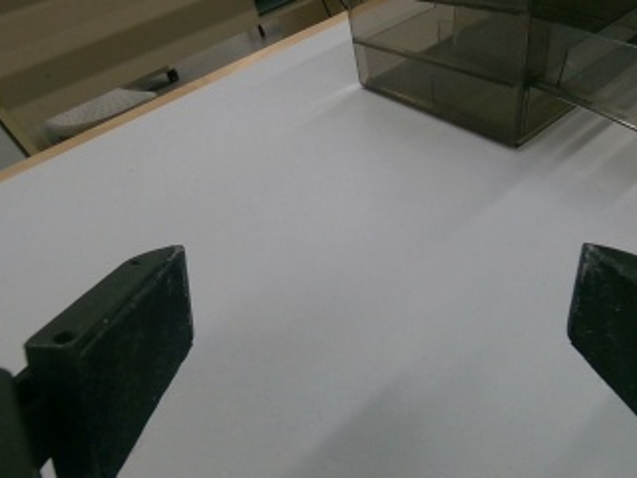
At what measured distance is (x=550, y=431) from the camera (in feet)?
0.425

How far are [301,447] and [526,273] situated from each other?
10.9 centimetres

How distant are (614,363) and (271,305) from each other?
13.4cm

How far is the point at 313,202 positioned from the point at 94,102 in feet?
5.619

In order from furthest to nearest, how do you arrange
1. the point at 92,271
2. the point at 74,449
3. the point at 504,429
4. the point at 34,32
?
the point at 34,32, the point at 92,271, the point at 504,429, the point at 74,449

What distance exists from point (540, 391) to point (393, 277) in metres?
0.071

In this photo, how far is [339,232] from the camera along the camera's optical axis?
213 millimetres

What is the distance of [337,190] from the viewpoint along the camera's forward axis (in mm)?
237

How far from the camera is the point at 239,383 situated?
0.545 feet

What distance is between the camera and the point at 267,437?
14.9 cm

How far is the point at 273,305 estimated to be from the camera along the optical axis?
190 mm

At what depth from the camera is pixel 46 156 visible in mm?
374

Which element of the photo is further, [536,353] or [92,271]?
[92,271]

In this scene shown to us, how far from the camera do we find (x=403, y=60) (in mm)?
261

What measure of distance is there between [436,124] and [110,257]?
20.3 cm

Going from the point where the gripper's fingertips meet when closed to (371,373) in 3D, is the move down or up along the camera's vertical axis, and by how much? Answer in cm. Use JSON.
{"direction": "down", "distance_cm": 4.1}

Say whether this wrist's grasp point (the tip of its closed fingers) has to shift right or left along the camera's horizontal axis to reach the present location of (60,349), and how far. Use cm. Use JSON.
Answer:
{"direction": "left", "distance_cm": 4.9}

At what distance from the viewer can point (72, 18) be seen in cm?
112.9

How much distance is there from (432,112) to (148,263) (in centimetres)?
22.5

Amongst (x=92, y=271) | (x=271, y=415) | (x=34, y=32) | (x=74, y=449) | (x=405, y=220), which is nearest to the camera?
(x=74, y=449)

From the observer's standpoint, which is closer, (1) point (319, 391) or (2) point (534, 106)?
(1) point (319, 391)

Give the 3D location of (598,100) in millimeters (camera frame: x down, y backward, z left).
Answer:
(-61, -183, -122)

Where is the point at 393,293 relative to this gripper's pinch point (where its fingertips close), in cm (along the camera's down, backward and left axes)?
(1.5, -6.7, -1.8)

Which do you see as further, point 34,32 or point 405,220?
point 34,32

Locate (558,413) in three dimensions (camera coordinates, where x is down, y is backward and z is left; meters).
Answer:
(0.055, -0.133, -0.076)

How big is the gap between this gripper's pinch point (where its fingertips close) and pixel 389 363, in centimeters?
6.0

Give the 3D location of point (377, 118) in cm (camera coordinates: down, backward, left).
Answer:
(-7.9, -28.1, -3.9)
